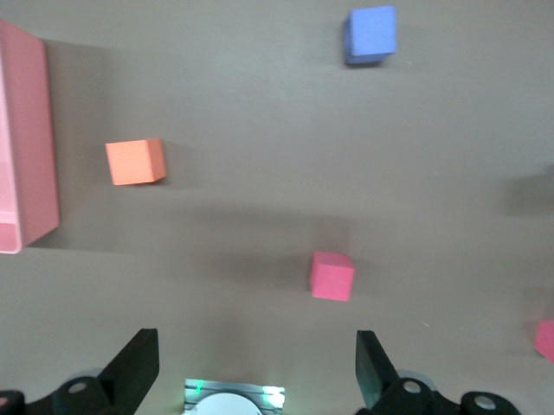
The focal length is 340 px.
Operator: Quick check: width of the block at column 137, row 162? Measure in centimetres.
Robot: 8.1 centimetres.
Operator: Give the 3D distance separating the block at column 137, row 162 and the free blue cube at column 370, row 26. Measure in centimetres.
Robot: 37.8 centimetres.
